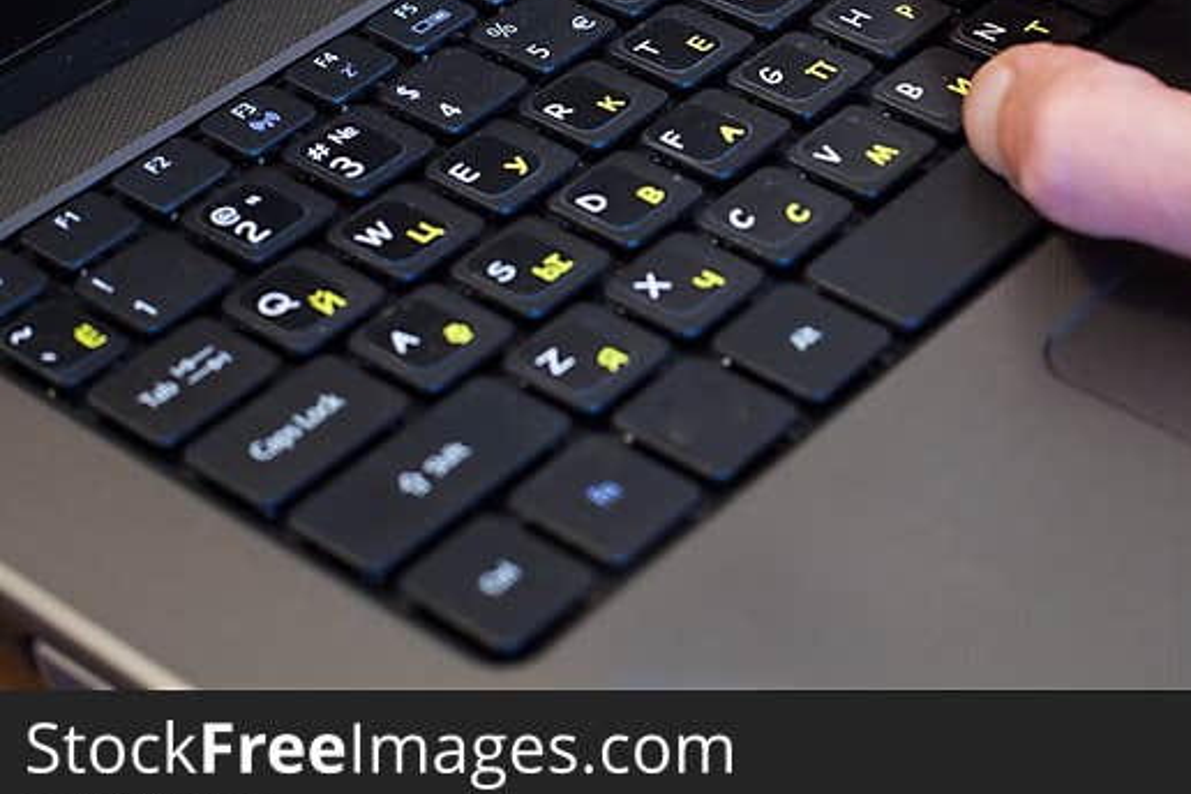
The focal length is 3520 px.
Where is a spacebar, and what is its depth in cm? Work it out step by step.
Position in the image: (929, 243)
Opposite edges: (827, 291), (1016, 197)
Apparent span = sqrt((1016 - 827)^2 + (291 - 197)^2) = 211 px
Real span: about 2.9 cm
Depth = focal length * real span / apparent span = 3520 * 2.9 / 211 = 48.4 cm
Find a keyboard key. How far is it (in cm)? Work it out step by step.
Position in the image: (428, 476)
Opposite edges: (317, 545), (548, 405)
Apparent span = sqrt((548 - 317)^2 + (545 - 405)^2) = 270 px
Real span: about 3.4 cm
Depth = focal length * real span / apparent span = 3520 * 3.4 / 270 = 44.3 cm
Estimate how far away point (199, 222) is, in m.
0.483
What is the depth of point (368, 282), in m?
0.473
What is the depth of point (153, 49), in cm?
51.7
